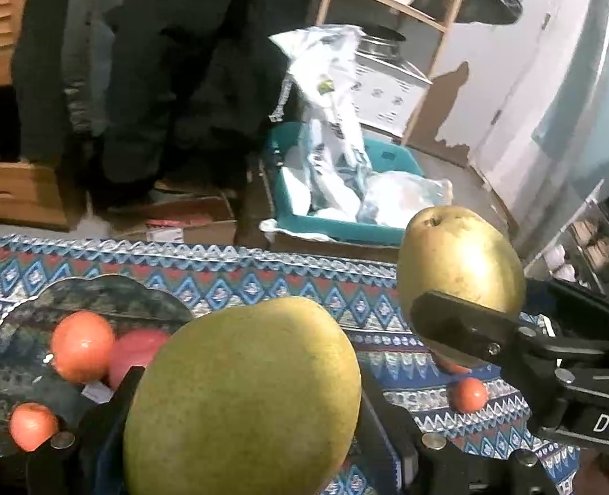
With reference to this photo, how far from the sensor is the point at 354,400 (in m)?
0.086

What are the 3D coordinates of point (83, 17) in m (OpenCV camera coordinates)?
(-0.286, -0.340, 0.331)

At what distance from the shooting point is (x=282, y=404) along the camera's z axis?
7.0cm

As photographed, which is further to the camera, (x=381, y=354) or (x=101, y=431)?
(x=381, y=354)

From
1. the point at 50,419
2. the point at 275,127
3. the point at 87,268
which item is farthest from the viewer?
the point at 275,127

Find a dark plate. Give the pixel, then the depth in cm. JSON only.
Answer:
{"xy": [23, 352], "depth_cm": 23.9}

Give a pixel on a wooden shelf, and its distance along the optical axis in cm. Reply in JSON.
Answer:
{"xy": [398, 6], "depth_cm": 60.0}

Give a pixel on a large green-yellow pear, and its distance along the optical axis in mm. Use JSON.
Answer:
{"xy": [242, 425], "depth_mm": 64}

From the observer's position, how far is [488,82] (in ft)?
4.883

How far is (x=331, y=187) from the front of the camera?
23.64 inches

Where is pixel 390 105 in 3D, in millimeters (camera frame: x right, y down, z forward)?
(211, -331, 743)

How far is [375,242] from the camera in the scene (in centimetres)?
60.2

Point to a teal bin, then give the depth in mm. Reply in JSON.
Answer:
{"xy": [349, 183], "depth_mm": 620}

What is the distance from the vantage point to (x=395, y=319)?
0.435m

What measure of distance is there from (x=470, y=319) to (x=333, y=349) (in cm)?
6.0

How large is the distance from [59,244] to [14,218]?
1.878 feet

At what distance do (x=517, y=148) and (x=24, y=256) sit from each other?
2.048 meters

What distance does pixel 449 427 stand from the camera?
365 millimetres

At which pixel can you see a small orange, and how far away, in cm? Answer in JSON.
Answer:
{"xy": [468, 395], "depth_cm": 36.6}

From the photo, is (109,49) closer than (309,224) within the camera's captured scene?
Yes

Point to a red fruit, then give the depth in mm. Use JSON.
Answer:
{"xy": [135, 352], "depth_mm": 234}

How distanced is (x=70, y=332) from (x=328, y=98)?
0.467m

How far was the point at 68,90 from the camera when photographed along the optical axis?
0.409 meters
